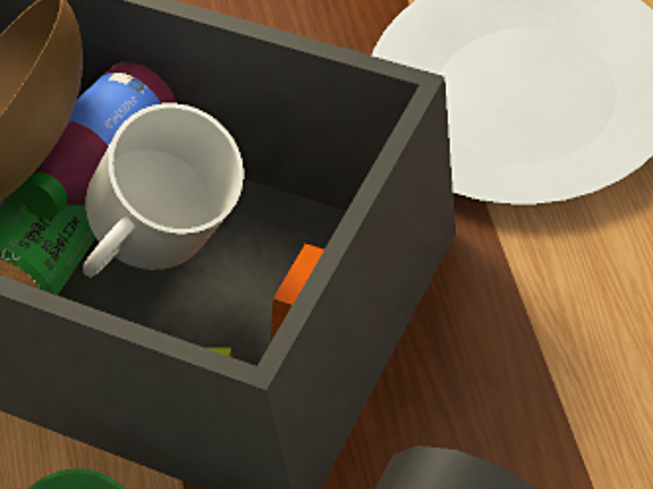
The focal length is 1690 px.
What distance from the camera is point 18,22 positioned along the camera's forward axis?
120.7cm

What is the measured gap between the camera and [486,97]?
131.1 centimetres

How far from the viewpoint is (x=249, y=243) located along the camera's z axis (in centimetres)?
125.0

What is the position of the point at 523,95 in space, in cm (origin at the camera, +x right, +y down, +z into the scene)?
(15.3, -11.5, 130.8)

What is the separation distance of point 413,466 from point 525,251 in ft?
1.69

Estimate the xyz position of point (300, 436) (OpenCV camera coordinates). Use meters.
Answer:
(-0.016, 0.120, 1.055)

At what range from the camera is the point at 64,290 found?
1.24 meters

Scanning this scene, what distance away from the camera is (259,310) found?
121.3 centimetres

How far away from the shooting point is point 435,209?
117.4 centimetres

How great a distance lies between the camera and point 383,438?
114.2cm

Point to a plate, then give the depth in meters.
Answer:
(543, 79), 1.315 meters

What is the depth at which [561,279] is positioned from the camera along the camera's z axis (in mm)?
1207
